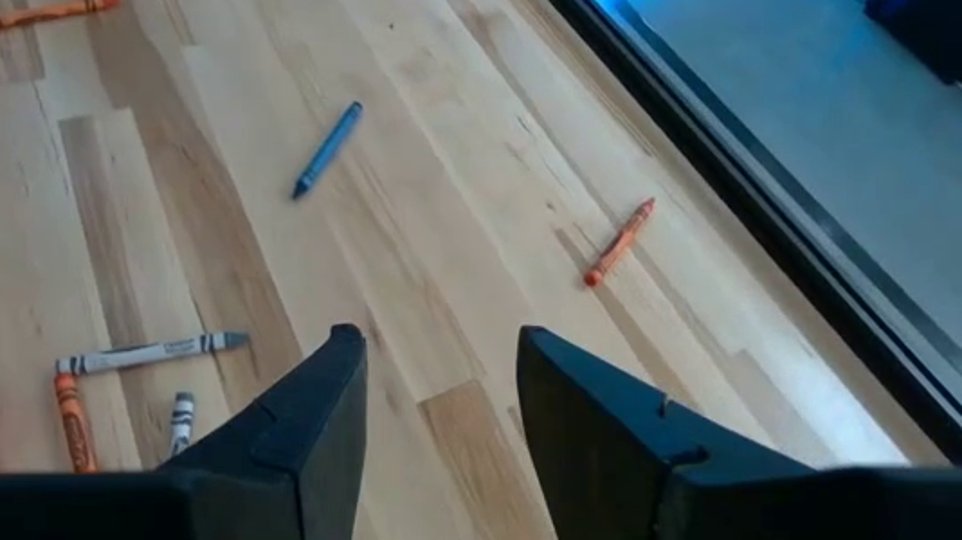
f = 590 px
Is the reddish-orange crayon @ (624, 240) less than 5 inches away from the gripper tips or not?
Nope.
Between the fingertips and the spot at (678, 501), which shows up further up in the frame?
In the frame, the fingertips appear further up.
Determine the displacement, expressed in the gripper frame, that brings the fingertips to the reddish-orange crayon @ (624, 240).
It's 0.136 metres to the right, 0.071 metres down and 0.261 metres forward.
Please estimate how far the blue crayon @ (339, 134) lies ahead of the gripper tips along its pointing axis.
The blue crayon @ (339, 134): 0.299 metres.
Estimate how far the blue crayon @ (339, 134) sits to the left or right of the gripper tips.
0.050 metres to the left.
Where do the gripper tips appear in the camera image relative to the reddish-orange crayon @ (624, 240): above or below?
The gripper tips appear below the reddish-orange crayon @ (624, 240) in the camera image.
